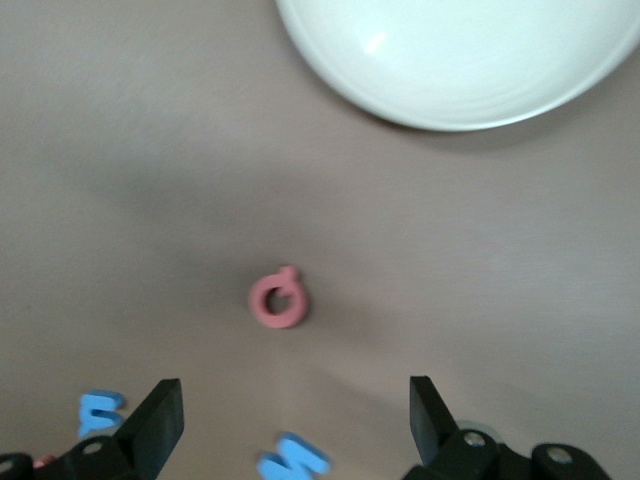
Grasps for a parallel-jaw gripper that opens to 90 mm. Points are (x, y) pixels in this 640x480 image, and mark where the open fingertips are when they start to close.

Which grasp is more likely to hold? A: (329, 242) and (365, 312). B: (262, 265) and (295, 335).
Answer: B

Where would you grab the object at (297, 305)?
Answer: [[250, 266], [311, 332]]

